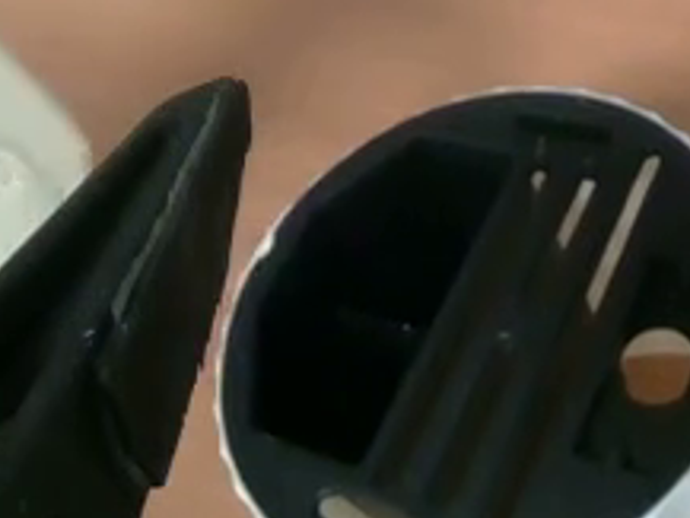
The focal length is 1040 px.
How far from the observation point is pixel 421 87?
23.32 inches

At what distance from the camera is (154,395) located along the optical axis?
0.10 meters

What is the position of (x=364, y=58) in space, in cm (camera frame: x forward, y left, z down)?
(63.1, -1.2, -12.2)

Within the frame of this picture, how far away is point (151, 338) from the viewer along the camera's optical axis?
0.10m

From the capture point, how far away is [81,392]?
0.292 ft

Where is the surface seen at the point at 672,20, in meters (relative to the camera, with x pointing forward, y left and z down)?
(0.540, -0.179, -0.131)

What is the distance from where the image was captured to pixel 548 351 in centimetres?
26.3

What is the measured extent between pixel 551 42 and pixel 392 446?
362mm

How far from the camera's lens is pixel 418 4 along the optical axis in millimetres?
637

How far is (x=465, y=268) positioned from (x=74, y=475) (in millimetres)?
203

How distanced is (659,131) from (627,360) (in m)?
0.07

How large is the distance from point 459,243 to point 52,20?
58.4 cm

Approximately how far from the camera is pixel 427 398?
0.27m

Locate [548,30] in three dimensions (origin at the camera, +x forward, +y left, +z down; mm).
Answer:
(576, -116, -132)

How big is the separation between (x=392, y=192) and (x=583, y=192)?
0.181ft

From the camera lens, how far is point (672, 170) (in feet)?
0.89

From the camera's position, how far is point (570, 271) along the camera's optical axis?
0.27 metres

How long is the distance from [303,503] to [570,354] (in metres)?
0.08
